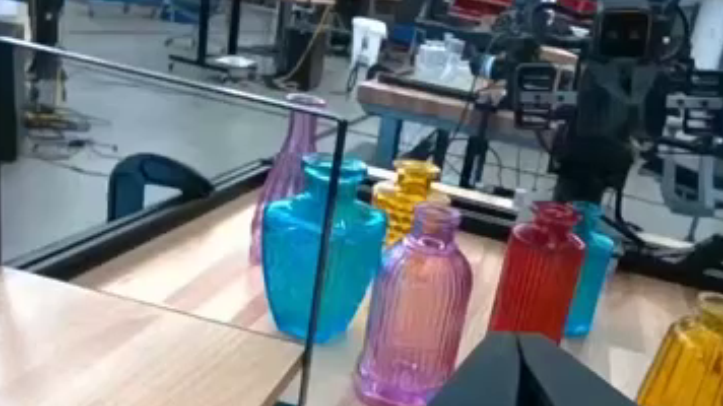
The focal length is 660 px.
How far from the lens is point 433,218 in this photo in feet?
1.285

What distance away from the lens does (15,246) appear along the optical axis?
254.8cm

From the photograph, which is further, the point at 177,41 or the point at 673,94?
the point at 177,41

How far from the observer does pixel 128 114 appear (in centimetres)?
451.3

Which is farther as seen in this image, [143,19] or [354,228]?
[143,19]

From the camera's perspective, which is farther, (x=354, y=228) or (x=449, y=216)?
(x=354, y=228)

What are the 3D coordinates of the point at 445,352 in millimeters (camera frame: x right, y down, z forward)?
(52, 92, 399)

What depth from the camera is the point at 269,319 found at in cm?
50.2

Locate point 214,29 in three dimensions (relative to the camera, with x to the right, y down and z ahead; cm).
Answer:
(-100.3, -121.0, 491.1)

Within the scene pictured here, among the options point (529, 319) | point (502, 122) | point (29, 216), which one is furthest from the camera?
point (29, 216)

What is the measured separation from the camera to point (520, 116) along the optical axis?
56.8 centimetres

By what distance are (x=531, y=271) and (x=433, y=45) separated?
1.760 m

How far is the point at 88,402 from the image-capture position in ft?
1.031

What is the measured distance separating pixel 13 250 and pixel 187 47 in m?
2.681

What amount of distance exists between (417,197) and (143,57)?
14.423 ft

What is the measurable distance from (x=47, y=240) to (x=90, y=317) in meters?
2.456

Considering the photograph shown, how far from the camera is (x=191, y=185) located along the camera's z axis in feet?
2.236

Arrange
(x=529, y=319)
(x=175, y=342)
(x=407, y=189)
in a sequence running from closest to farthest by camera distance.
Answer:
(x=175, y=342)
(x=529, y=319)
(x=407, y=189)

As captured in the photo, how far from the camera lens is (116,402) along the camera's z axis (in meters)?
0.316

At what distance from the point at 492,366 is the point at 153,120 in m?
4.583

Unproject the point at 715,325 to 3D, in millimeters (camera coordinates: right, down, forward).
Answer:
(206, 71, 353)

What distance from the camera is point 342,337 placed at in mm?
488
